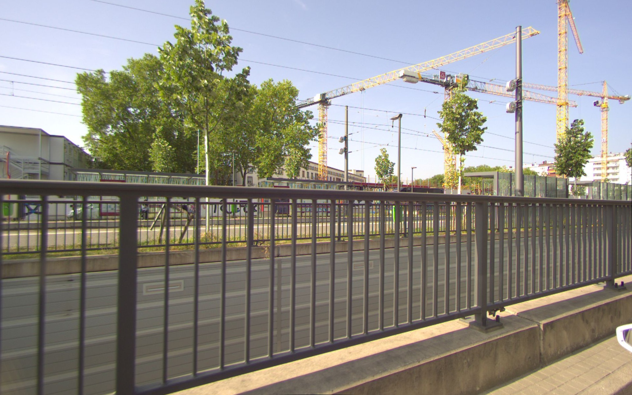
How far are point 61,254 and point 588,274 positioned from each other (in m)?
7.90

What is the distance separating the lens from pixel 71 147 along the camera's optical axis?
3901 centimetres

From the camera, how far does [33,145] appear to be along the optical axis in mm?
33741

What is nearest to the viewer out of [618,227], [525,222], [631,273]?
[525,222]

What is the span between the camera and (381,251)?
9350 mm

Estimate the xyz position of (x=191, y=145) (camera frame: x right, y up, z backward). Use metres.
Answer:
(-18.32, 7.56, -46.82)

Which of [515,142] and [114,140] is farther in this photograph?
[114,140]

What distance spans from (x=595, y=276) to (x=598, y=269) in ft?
0.30

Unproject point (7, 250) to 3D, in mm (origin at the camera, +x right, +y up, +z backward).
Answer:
(-5254, -814, -5477)

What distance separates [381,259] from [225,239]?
4.48 meters

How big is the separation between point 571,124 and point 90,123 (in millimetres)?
47923

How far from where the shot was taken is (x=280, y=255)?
7.79 m

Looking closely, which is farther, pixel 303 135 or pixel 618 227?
pixel 303 135

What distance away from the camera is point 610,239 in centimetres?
399

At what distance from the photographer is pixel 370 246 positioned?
9199 millimetres

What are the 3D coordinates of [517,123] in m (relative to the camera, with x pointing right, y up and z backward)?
(9.90, 3.63, -16.09)

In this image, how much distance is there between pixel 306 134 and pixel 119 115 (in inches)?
968

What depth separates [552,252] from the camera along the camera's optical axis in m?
3.16

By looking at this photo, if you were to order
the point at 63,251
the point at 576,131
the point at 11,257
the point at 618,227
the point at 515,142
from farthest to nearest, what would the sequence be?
the point at 576,131
the point at 515,142
the point at 63,251
the point at 11,257
the point at 618,227

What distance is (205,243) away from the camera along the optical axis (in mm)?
7318

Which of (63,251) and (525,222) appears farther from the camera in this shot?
(63,251)

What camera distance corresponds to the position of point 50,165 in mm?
34363

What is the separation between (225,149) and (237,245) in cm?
3784
